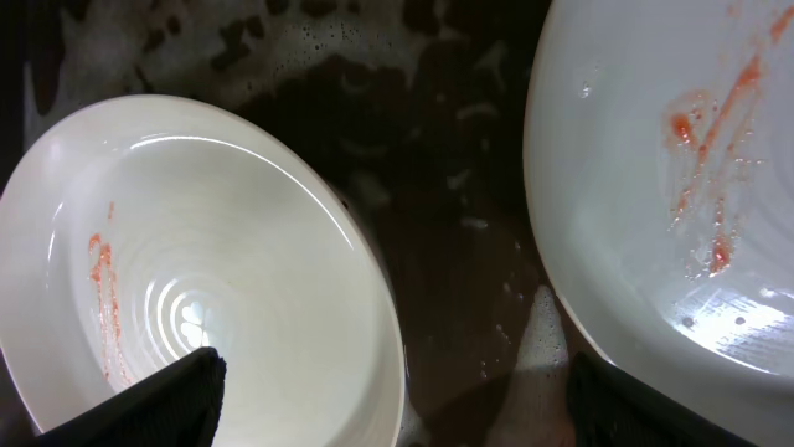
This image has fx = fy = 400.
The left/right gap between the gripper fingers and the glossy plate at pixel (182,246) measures 89 millimeters left.
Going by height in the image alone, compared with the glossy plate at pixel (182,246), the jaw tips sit lower.
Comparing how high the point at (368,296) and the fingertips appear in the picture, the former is higher.
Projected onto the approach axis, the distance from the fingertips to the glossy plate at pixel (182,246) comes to 77 millimeters.
